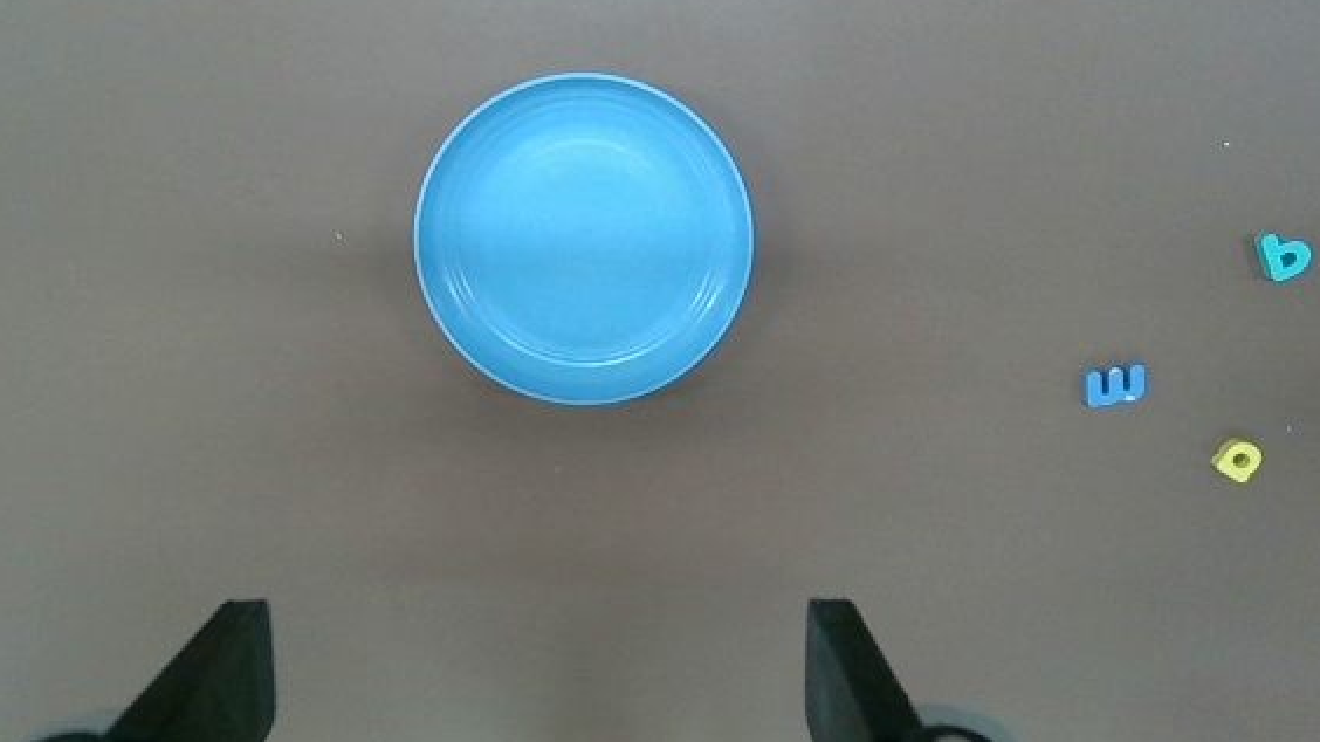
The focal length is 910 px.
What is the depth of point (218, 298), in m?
0.56
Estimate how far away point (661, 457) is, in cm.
58.6
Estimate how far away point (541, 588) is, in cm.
60.5
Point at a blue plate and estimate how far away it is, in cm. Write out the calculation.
Position in the image: (583, 221)
Endpoints: (415, 238), (752, 238)
Span in the image = 752 - 415 = 337 px
True span ~ 19.7 cm
Distance from the camera = focal length * true span / span in the image = 910 * 19.7 / 337 = 53.2 cm
